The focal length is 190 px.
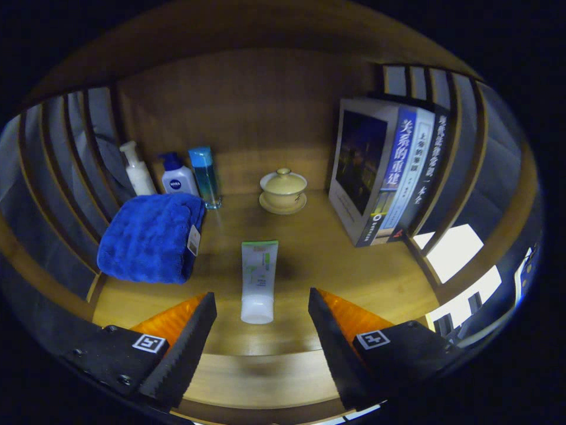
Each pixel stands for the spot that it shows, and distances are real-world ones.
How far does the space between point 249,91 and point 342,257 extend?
37.9cm

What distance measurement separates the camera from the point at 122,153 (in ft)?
0.918

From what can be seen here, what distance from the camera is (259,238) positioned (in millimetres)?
335

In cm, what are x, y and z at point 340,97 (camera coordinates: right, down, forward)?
(12.6, -27.1, 31.7)

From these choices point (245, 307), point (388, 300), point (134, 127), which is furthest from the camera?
point (134, 127)

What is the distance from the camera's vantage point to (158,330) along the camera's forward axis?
0.229 ft

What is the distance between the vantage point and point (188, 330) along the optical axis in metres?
0.078

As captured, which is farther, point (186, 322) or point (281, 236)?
point (281, 236)

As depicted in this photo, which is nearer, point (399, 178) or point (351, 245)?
point (399, 178)

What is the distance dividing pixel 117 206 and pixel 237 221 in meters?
0.260

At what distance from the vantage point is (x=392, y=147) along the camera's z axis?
19.5 centimetres

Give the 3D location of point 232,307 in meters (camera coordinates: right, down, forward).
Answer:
(-0.065, 0.146, 0.223)

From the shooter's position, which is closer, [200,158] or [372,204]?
[372,204]

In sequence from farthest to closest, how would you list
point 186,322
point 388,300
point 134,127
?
point 134,127
point 388,300
point 186,322

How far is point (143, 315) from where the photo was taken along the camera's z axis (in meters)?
0.187

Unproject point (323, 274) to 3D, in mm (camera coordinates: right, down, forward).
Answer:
(64, 105, 274)

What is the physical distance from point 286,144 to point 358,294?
34.4 cm

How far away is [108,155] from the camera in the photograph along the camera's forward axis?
0.246m

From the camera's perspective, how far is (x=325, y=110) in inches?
13.26

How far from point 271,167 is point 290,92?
19.2cm

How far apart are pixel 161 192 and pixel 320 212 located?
38.0cm

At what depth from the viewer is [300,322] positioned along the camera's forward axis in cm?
20.9

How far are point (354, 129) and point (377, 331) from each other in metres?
0.314
